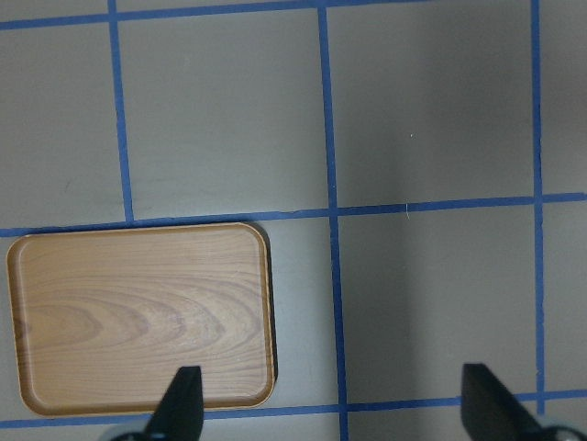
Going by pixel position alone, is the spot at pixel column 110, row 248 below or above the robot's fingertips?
above
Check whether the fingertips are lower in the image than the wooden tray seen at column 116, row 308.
yes
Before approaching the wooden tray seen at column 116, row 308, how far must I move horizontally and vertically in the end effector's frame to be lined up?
0.229 m to the left, then 0.084 m down
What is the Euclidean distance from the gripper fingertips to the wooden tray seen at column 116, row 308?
0.423 m
